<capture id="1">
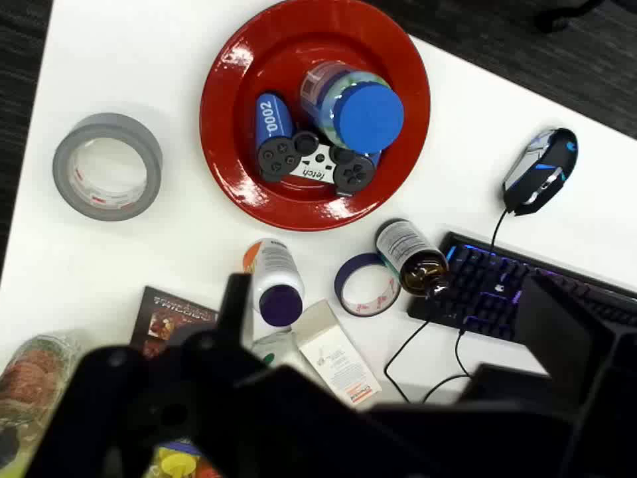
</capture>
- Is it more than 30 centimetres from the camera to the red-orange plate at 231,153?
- Yes
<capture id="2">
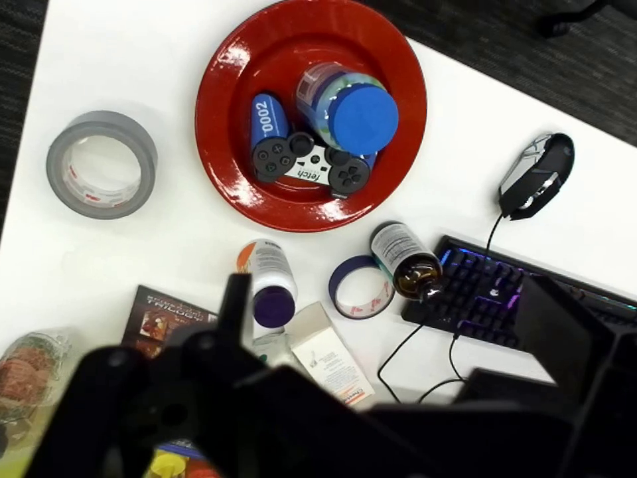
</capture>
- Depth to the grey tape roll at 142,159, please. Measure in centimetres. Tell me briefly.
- Looks like 47.7 centimetres.
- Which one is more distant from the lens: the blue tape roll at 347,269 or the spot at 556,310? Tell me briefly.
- The blue tape roll at 347,269 is further.
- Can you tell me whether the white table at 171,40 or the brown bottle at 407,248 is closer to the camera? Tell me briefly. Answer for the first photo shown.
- The closer one is the white table.
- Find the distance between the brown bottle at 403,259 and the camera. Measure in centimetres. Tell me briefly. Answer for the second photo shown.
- The camera is 56.1 centimetres from the brown bottle at 403,259.
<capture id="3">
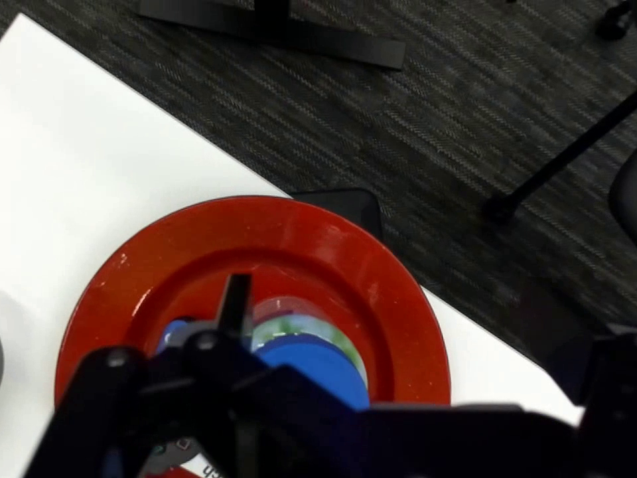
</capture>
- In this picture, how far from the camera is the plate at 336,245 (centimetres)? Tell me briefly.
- Somewhere near 32.8 centimetres.
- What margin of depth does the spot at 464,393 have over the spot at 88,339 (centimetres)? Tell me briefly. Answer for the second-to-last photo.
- 19.7 centimetres, approximately.
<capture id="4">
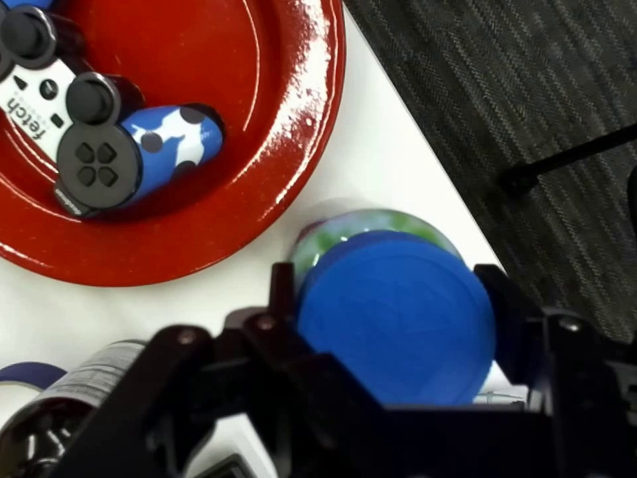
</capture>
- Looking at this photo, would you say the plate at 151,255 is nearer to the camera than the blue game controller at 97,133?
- No
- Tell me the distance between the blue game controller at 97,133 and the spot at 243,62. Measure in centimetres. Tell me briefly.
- About 9.1 centimetres, straight-line.
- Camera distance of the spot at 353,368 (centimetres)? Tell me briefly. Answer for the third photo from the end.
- 64.8 centimetres or so.
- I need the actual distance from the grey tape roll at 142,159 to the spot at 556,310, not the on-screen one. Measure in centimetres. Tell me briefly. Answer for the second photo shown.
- Somewhere around 42.7 centimetres.
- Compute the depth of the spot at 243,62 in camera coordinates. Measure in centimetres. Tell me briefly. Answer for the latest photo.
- It's 27.8 centimetres away.
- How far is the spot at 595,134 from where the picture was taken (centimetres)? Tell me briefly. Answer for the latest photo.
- 107.6 centimetres or so.
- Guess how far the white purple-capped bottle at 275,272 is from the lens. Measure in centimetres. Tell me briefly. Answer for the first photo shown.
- Estimated at 53.1 centimetres.
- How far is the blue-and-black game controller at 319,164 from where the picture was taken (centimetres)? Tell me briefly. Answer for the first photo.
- Maybe 52.4 centimetres.
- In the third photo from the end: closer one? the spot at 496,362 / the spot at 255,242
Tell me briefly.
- The spot at 255,242, by the look of it.
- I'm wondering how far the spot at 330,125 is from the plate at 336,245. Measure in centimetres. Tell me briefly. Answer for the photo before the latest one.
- Roughly 84.4 centimetres in a straight line.
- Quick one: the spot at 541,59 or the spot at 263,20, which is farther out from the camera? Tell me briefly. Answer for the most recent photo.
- That's the spot at 541,59.
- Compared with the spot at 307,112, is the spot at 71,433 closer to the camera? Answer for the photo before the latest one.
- Yes
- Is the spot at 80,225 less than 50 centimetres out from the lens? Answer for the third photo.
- Yes
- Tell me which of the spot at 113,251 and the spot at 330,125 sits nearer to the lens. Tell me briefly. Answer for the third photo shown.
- The spot at 113,251, it seems.
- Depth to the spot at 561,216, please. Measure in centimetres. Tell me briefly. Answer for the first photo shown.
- Estimated at 70.2 centimetres.
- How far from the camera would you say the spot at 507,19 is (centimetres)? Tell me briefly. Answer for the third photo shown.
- Approximately 116.9 centimetres.
